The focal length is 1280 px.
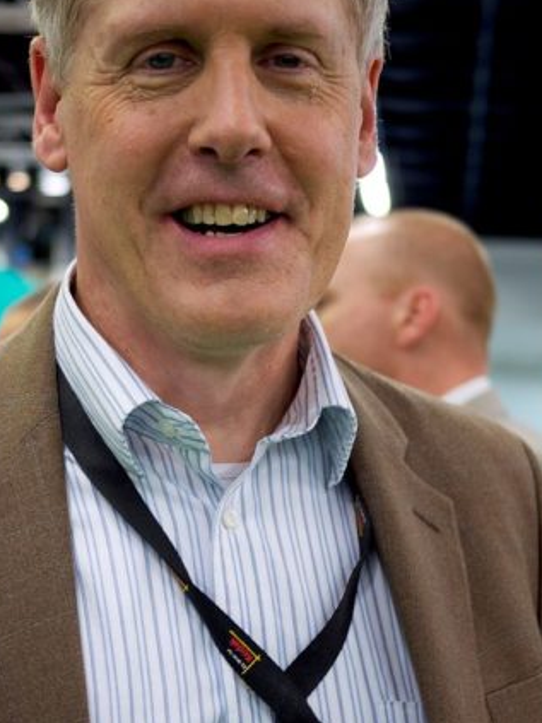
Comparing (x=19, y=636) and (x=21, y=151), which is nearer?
(x=19, y=636)

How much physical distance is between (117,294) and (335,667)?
517 mm

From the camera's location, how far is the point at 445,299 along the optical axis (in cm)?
331

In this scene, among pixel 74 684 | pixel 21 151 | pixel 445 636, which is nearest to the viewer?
pixel 74 684

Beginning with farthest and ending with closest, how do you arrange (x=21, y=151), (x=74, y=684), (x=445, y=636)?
(x=21, y=151) → (x=445, y=636) → (x=74, y=684)

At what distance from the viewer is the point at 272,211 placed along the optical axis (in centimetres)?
149

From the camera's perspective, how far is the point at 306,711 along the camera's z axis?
4.67ft

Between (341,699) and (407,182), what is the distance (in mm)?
15817

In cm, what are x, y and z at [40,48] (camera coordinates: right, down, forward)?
(-30, -40, 163)

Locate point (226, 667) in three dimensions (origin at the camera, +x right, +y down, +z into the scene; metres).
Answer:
(-0.05, 0.34, 1.44)

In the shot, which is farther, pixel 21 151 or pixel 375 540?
pixel 21 151

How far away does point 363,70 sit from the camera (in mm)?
1650

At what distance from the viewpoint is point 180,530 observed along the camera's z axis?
1.52 metres

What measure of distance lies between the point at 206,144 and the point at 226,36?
0.44 feet

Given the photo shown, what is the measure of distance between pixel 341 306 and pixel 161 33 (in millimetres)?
1998

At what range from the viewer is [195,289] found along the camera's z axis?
145 centimetres

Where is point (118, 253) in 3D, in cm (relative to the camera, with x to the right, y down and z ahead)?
(-18, -13, 148)

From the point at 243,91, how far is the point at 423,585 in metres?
0.63

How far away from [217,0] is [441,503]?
2.38ft

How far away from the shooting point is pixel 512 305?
1921 cm

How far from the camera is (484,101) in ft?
42.7

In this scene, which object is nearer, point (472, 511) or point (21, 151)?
point (472, 511)

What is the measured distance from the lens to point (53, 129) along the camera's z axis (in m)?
1.61
